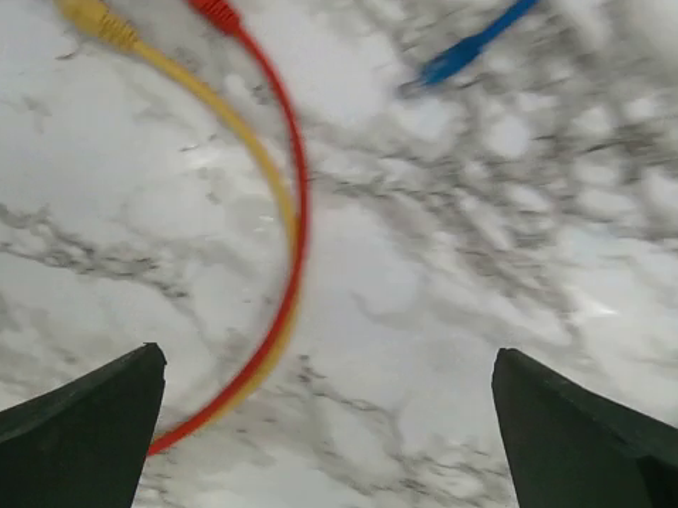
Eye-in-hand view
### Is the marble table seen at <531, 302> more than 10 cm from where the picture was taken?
yes

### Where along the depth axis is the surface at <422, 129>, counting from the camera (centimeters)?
Around 26.8 cm.

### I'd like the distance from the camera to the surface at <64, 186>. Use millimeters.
That's 261 mm.

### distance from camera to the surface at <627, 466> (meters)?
0.076 m, roughly.

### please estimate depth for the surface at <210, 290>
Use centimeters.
The surface at <210, 290> sits about 26.5 cm away.

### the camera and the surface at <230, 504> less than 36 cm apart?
yes

